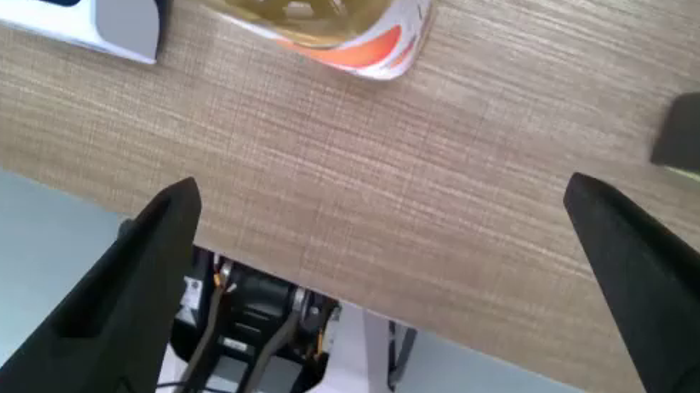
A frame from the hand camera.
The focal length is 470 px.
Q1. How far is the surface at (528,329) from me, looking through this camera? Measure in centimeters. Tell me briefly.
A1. Somewhere near 24.0 centimeters.

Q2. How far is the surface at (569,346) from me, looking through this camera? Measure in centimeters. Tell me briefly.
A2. Somewhere near 23.7 centimeters.

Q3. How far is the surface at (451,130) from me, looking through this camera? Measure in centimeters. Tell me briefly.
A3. Somewhere near 23.6 centimeters.

